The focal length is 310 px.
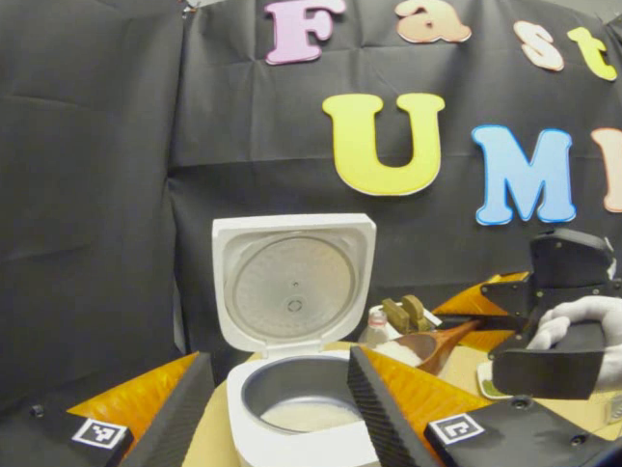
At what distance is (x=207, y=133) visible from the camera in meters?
0.916

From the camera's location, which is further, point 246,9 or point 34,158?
point 246,9

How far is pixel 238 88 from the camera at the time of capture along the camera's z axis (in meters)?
0.892

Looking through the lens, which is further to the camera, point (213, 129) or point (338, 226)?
point (213, 129)

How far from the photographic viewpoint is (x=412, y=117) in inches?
31.23

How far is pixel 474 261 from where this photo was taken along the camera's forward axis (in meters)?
0.814

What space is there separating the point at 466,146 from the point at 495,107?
0.185 metres

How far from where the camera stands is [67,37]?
0.430m

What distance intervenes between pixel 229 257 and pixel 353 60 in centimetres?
81.2

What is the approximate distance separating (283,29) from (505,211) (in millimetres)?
993

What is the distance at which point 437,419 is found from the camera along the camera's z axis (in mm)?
81

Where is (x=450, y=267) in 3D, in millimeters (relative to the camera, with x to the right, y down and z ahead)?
(411, 118, 834)

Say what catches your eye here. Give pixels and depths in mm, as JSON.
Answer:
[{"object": "chopstick holder", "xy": [406, 315], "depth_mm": 614}]

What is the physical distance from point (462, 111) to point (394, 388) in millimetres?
915

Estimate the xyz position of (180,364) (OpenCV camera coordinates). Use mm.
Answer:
(-61, 74, 129)

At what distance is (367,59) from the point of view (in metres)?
0.816

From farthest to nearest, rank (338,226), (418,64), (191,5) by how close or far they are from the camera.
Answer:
(191,5), (418,64), (338,226)

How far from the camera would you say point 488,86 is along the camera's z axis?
73.3cm
